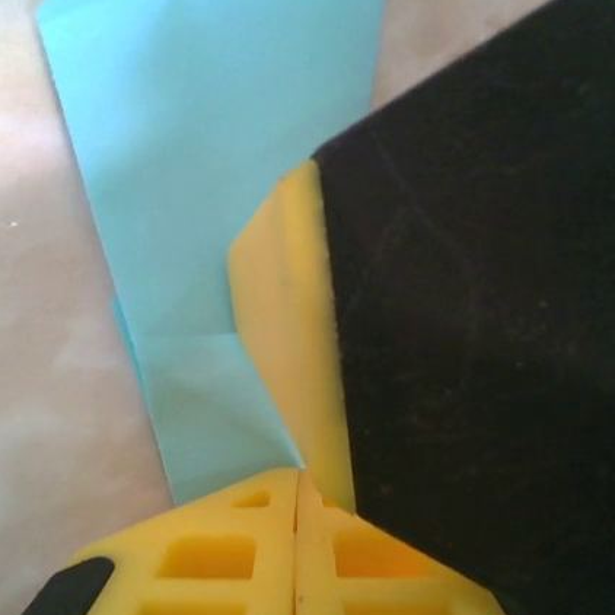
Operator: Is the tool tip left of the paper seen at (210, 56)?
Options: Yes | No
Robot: No
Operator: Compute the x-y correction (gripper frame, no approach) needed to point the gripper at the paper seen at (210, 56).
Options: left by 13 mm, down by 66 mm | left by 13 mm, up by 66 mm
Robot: left by 13 mm, up by 66 mm
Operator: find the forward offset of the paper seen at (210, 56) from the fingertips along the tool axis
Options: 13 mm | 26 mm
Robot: 26 mm
